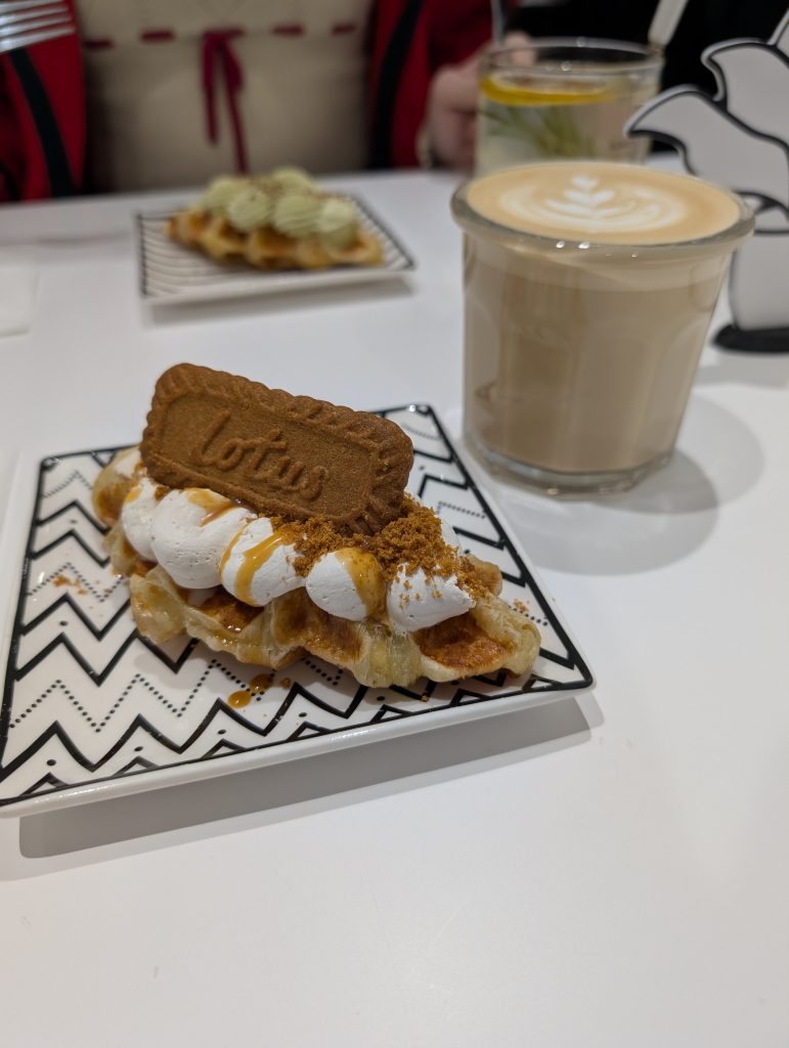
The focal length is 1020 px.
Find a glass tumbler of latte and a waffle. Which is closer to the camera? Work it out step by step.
Glass tumbler of latte: at (586, 314), depth ≈ 28.8 cm
Waffle: at (313, 625), depth ≈ 25.7 cm
Compare the depths: 25.7 < 28.8
Closer: waffle
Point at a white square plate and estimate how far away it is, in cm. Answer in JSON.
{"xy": [242, 277], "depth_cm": 45.9}
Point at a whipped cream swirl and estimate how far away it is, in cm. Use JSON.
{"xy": [271, 559], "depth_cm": 25.1}
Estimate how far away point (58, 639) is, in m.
0.27
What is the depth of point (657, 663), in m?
0.27
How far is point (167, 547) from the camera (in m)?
0.26
